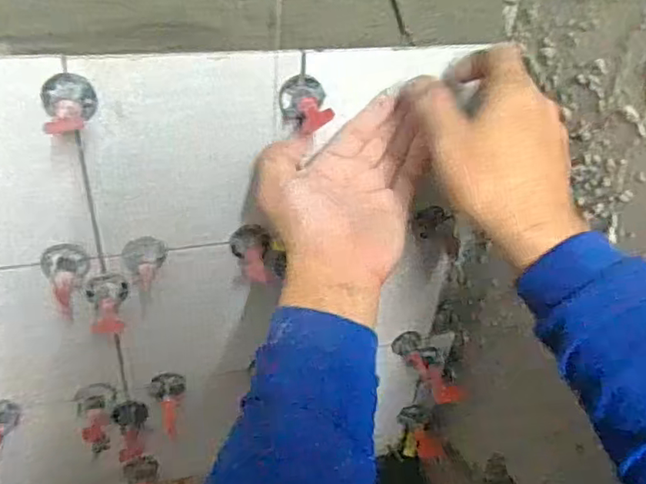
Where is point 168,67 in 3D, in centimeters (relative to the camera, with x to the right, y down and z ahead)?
(-10.0, -11.3, 37.9)

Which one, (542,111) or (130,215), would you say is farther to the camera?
(130,215)

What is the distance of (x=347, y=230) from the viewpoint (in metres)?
0.38

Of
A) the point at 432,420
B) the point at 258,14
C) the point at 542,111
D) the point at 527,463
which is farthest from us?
the point at 432,420

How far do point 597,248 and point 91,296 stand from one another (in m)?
0.35

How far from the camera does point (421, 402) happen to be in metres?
0.67

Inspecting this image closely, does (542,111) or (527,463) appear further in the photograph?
(527,463)

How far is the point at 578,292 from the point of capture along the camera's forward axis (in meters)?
0.29

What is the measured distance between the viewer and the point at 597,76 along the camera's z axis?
38.4cm

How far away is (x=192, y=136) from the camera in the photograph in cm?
40.9

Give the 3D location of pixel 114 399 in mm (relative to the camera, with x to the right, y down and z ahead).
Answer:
(-186, 141, 520)

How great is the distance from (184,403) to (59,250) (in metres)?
0.20

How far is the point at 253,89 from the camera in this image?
0.40 m

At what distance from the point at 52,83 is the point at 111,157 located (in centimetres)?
6.0

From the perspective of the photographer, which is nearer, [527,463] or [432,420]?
[527,463]

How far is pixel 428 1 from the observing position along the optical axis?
427mm

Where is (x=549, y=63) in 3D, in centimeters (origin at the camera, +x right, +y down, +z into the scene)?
(16.6, -13.1, 42.7)

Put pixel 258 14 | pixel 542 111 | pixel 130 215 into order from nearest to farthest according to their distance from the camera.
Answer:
1. pixel 542 111
2. pixel 258 14
3. pixel 130 215

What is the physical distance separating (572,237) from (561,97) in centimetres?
15.6

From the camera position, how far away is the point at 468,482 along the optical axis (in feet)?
2.00

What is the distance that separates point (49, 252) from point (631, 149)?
399mm

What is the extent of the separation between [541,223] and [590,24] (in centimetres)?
16.7

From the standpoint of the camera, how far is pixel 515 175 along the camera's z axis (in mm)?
319
